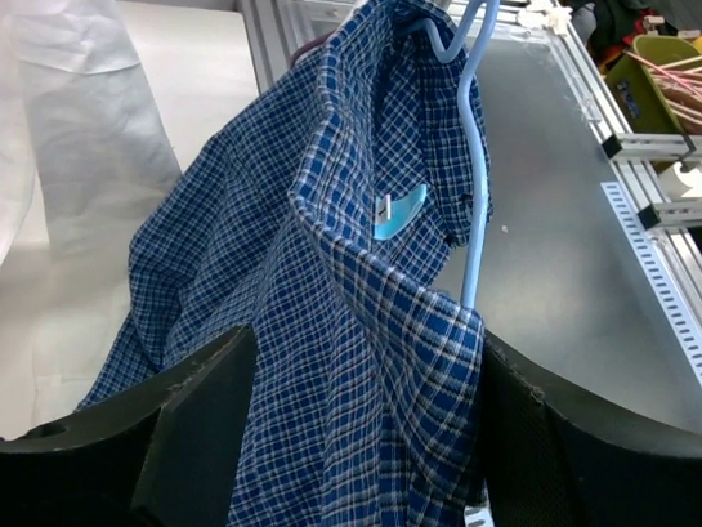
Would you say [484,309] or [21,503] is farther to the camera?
[484,309]

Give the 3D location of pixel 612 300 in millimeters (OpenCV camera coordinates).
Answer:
(328, 47, 626)

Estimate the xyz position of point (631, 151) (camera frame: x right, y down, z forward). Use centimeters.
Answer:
(42.2, -16.8, 75.3)

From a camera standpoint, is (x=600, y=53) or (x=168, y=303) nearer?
(x=168, y=303)

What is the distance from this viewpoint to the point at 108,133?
314 mm

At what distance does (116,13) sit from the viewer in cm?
28.3

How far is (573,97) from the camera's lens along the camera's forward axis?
801 mm

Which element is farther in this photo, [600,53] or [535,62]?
[600,53]

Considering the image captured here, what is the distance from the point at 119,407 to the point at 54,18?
244mm

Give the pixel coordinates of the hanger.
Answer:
(479, 193)

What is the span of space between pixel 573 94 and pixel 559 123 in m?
0.09

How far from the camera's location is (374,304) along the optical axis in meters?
0.12

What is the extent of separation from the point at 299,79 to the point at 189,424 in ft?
0.61

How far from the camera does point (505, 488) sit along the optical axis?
105 millimetres

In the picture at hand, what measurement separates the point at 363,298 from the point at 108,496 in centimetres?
7.5

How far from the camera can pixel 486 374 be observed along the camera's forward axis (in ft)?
0.40

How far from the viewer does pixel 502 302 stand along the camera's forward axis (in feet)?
1.88

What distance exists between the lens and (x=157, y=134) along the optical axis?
35.5 cm
